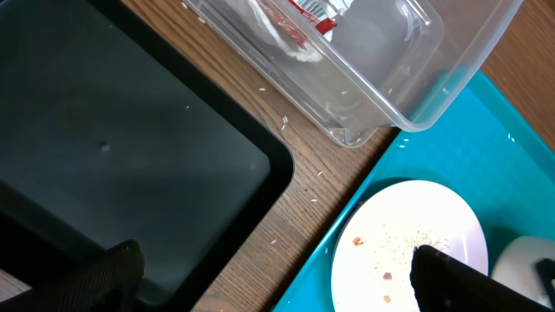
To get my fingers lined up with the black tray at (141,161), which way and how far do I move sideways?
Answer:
left: 4.6 inches
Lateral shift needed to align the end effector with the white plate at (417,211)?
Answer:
right: 5.8 inches
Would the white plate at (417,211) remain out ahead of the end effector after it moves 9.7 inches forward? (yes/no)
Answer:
no
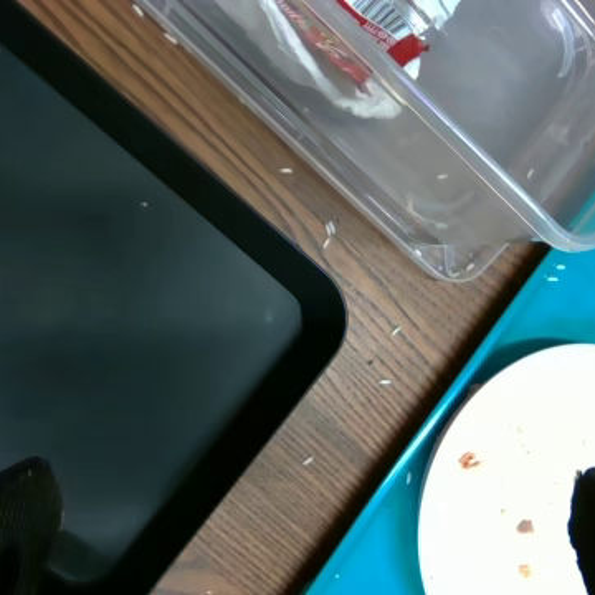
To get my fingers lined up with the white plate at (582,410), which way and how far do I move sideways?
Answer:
right: 5.9 inches
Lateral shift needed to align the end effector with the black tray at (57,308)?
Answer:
left: 4.6 inches
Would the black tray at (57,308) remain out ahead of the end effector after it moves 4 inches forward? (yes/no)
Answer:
yes
